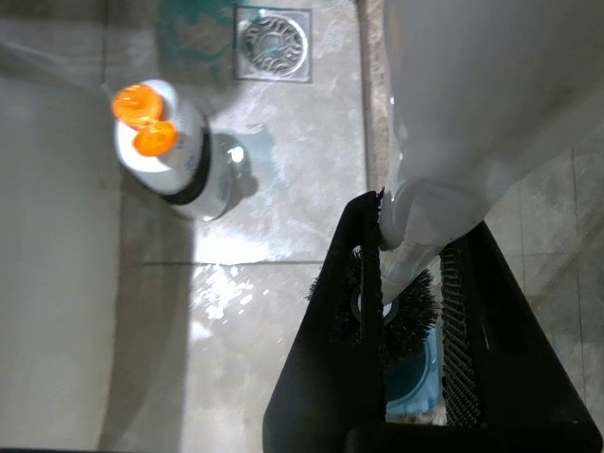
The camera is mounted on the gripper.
Please compute the straight-line distance between the spot at pixel column 126, row 256 and the spot at pixel column 232, row 225. [metres] Number only. Answer: 0.13
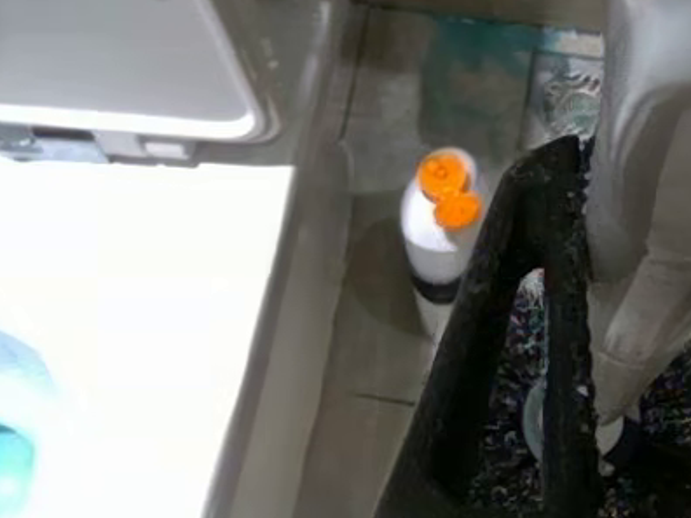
Please compute the straight-line distance between the spot at pixel column 360, row 184 and the spot at pixel column 273, row 255. [metres] Number only. Answer: 0.47
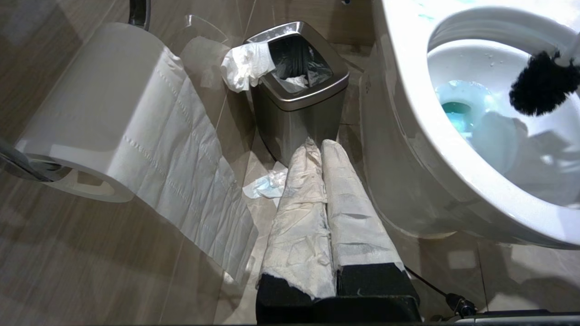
Please compute the straight-line distance between the spot at pixel column 247, row 49 and the spot at pixel column 411, row 264. [metres] Number only. Answer: 0.64
